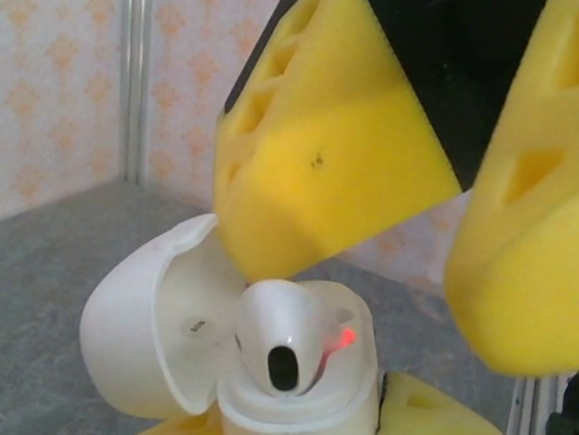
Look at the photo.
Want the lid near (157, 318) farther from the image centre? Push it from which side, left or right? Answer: right
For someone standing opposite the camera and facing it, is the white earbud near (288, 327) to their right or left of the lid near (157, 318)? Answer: left
